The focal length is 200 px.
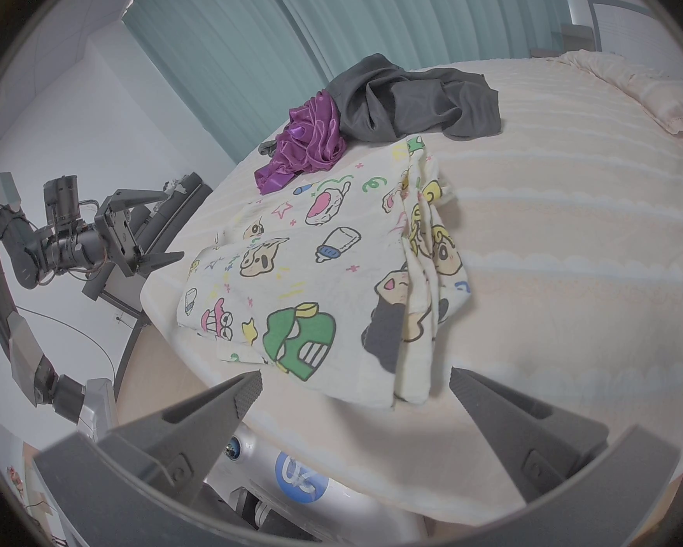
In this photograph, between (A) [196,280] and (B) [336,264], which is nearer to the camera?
(B) [336,264]

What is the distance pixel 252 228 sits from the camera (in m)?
0.221

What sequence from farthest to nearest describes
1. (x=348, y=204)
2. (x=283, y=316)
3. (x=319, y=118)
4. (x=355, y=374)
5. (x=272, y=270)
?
(x=319, y=118) → (x=348, y=204) → (x=272, y=270) → (x=283, y=316) → (x=355, y=374)

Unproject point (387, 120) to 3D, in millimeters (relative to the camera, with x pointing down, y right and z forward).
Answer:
(-224, 66, 248)

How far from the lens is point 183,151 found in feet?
5.213

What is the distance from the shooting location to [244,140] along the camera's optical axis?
181.7 centimetres

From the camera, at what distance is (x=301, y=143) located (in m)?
0.334

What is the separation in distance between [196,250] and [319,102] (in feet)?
1.355

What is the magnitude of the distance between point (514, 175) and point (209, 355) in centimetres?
37.1

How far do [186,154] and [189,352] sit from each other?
2425 millimetres

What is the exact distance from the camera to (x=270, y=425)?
128 mm

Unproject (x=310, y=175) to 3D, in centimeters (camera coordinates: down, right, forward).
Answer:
(-17.3, -5.6, 33.5)

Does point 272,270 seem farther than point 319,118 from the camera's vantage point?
No

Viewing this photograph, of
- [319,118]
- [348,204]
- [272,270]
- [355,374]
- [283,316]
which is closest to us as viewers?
[355,374]

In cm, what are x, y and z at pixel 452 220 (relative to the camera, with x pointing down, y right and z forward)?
(-4.4, 9.2, 15.0)

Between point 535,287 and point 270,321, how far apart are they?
167 millimetres

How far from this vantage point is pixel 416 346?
89mm

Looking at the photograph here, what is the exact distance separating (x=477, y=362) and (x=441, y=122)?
0.972 ft

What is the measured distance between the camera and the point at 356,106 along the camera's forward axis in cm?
25.3

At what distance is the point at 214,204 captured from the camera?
1.960ft

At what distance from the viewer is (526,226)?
0.377ft

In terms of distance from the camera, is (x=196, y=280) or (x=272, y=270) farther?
(x=196, y=280)

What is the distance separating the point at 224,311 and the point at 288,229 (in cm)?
9.3
